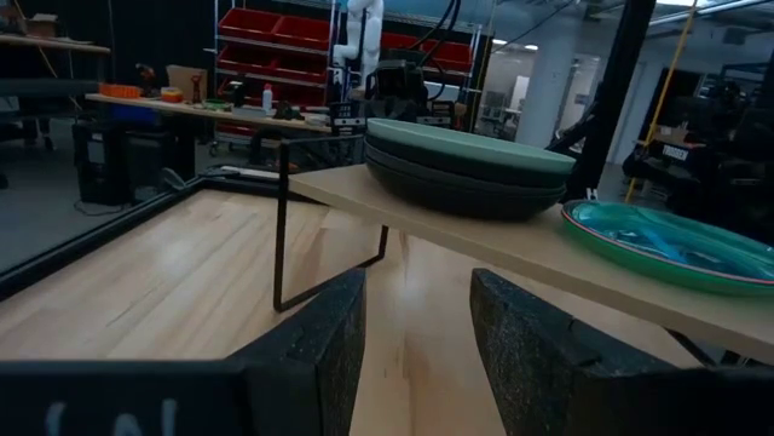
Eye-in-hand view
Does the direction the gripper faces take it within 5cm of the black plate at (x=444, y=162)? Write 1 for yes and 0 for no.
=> 1
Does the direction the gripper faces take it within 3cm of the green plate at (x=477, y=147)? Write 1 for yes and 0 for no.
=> 0
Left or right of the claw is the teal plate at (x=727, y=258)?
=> The answer is right.
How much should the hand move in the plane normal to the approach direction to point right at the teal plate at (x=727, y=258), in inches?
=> Shift 9.6in to the right and 2.8in down.
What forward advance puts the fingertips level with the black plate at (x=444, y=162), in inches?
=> Approximately 8.1in.
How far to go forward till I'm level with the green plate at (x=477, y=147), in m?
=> Roughly 0.199m.
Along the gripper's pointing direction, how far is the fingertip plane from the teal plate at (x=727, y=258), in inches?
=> 6.7in more.
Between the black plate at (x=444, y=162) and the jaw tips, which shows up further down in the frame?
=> In the frame, the jaw tips appear further down.
